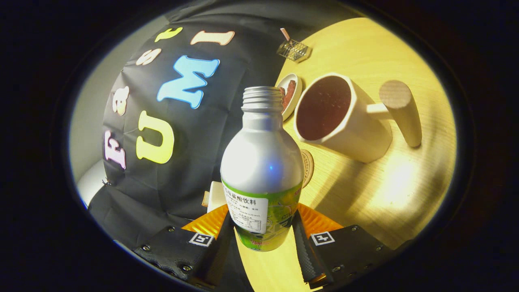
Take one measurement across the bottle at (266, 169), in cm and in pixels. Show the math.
Physical size ≈ 5.7 cm
Opposite edges: (220, 169), (303, 169)
Size in the image = 303 - 220 = 83 px
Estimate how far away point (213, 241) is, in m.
0.064
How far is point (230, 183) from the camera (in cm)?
8.1
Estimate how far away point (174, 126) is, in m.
0.560
